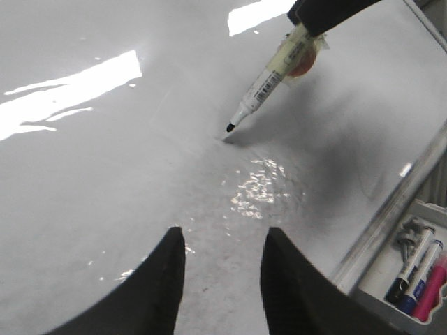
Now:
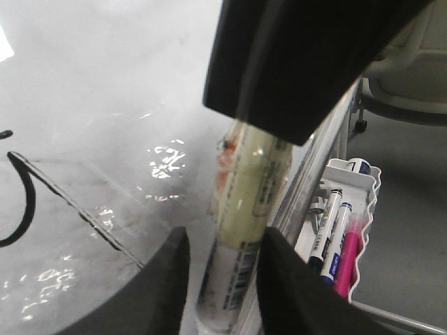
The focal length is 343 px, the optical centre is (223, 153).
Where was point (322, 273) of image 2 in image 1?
[406, 293]
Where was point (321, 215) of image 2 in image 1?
[412, 247]
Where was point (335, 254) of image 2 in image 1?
[421, 280]
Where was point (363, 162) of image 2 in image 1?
out of view
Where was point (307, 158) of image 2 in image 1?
[404, 182]
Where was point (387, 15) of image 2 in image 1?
moved
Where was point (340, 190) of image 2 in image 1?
[433, 229]
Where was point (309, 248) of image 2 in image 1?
[396, 271]
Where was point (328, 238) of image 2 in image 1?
[416, 266]
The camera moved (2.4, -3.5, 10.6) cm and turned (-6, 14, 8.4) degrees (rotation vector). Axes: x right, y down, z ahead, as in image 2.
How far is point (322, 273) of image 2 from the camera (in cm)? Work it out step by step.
Same point in image 1: (406, 293)
Lens distortion: small
Corrected for the turn = (406, 293) rotated by (6, -14, -8.4) degrees = (319, 223)
Disparity in y = 223 - 273 = -50 px
Pixels from centre = 223 - 153 = 70 px
Depth = (focal length * move down - pixels from centre * move ahead) / disparity = (343 * (-3.5) - 70 * 10.6) / (-50) = (-1200.5 - 742) / (-50) = -1942.5 / (-50) = 38.9 cm
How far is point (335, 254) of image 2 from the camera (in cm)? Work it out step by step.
Same point in image 1: (421, 280)
Lens distortion: small
Corrected for the turn = (421, 280) rotated by (6, -14, -8.4) degrees = (329, 209)
Disparity in y = 209 - 254 = -45 px
Pixels from centre = 209 - 153 = 56 px
Depth = (focal length * move down - pixels from centre * move ahead) / disparity = (343 * (-3.5) - 56 * 10.6) / (-45) = (-1200.5 - 593.6) / (-45) = -1794.1 / (-45) = 39.9 cm
